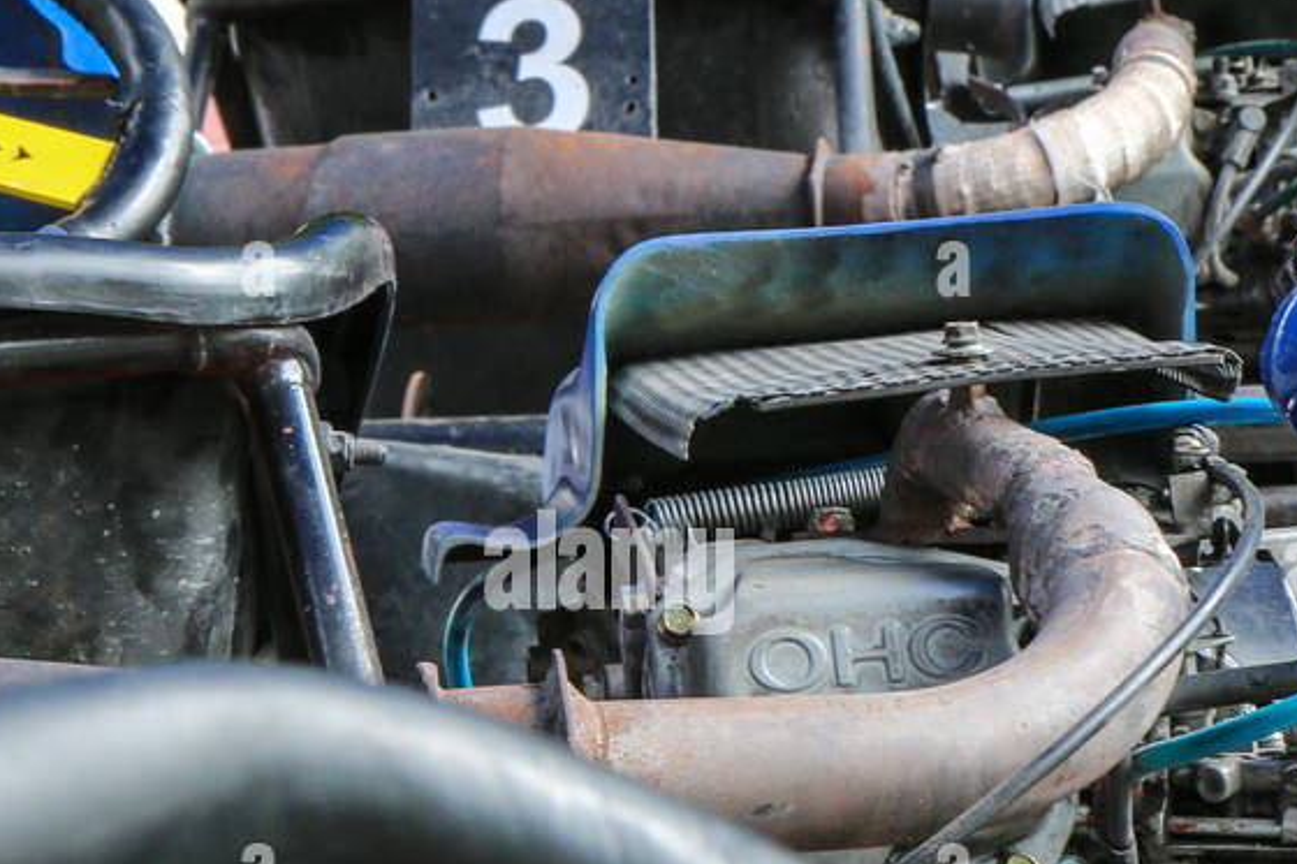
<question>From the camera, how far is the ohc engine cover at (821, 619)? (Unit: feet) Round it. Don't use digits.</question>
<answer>Six feet</answer>
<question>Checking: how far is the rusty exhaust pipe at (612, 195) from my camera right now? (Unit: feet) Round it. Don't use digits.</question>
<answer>Seven feet</answer>
